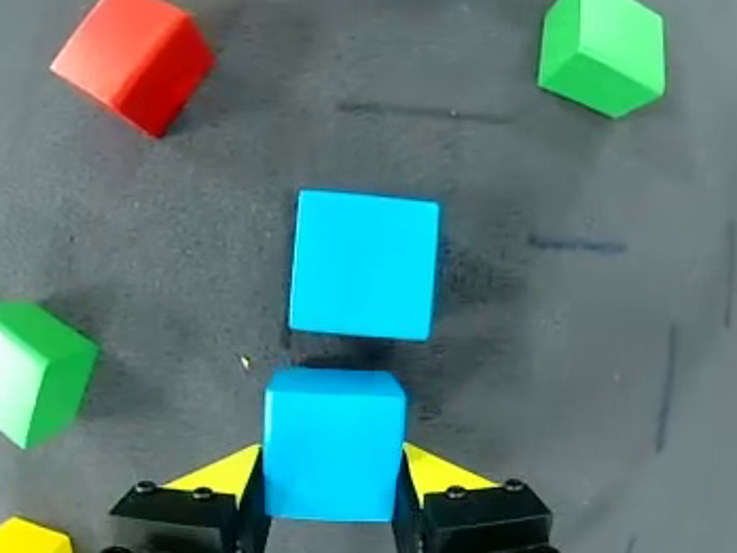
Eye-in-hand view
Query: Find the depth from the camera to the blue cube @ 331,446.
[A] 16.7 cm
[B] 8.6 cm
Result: B
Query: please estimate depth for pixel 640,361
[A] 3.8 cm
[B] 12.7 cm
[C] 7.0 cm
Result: B
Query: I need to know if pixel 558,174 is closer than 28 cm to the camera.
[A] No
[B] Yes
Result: B
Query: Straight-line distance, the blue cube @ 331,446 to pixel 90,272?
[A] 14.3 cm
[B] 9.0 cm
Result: B
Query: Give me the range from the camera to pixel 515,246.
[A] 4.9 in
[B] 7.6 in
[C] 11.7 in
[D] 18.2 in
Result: A
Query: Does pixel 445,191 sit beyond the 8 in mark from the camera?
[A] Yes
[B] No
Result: B
